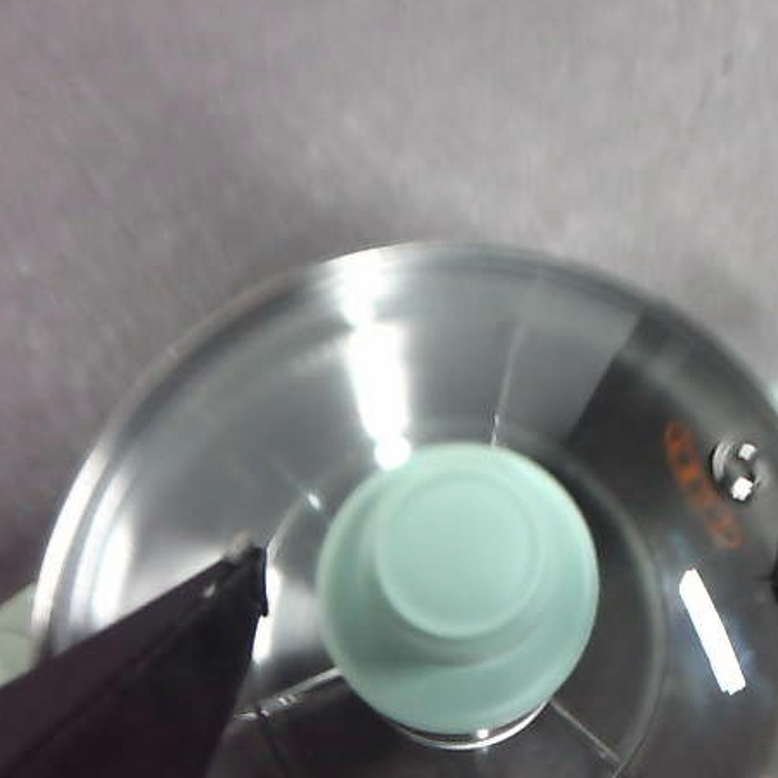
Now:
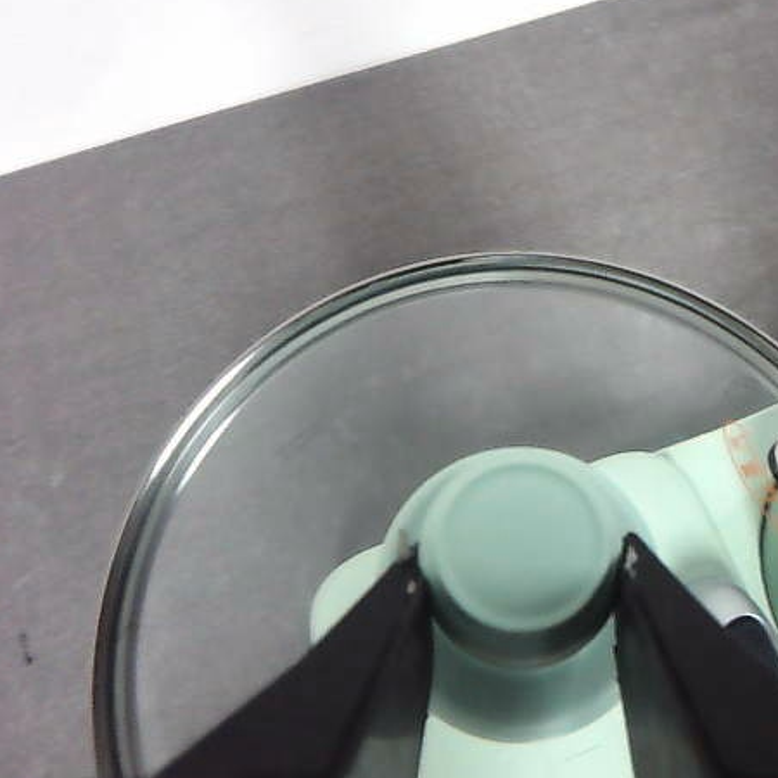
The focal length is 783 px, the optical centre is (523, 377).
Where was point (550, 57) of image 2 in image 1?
out of view
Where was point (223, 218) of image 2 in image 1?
out of view
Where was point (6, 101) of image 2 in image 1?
out of view
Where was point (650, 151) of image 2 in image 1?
[65, 146]
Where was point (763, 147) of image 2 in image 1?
[219, 103]
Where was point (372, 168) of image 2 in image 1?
out of view
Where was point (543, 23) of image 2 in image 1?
out of view
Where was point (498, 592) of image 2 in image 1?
moved
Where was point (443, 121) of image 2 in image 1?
out of view
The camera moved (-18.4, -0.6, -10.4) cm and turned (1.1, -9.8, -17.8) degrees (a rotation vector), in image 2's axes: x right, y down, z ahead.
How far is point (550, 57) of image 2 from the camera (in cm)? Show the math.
Match in image 1: out of view, so can't triangulate
Depth by eye: about 52.1 cm
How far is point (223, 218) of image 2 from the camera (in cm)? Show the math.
Match in image 1: out of view, so can't triangulate
Depth by eye: about 46.9 cm
